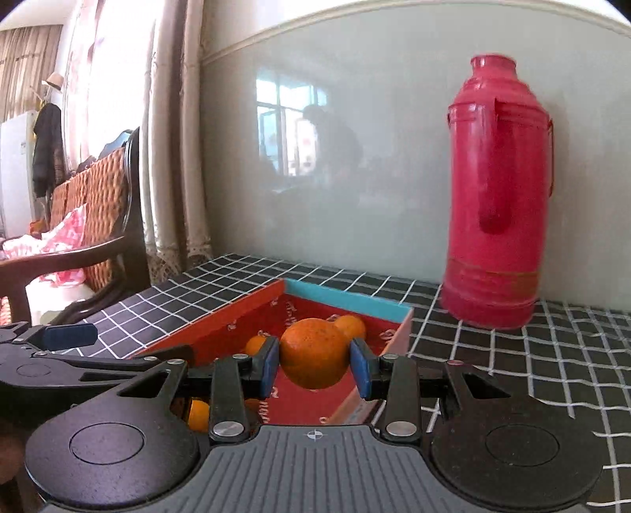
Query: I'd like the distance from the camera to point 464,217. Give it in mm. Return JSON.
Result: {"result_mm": 332}
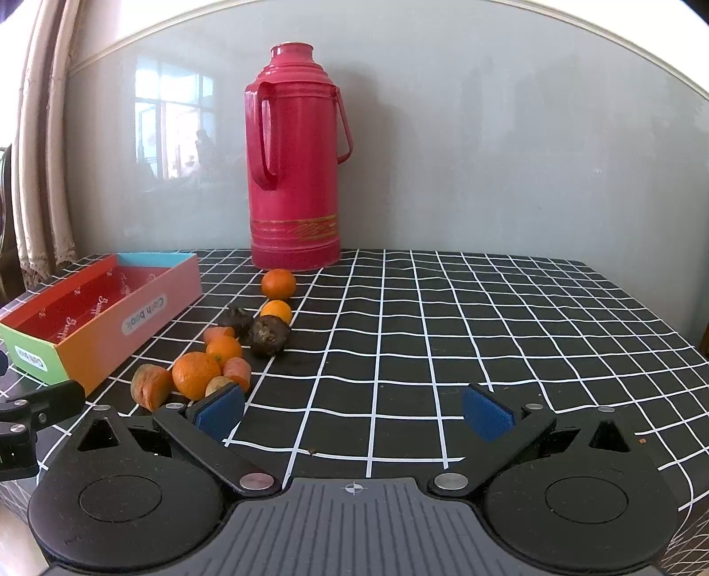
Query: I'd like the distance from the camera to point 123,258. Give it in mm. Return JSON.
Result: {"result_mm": 411}
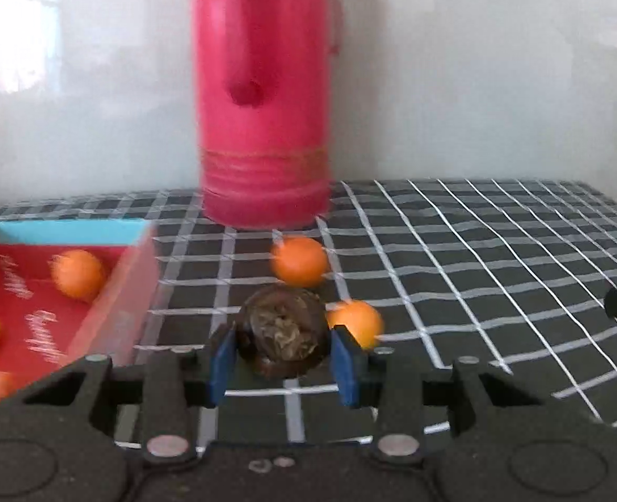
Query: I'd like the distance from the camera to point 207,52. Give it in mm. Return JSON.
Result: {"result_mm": 321}
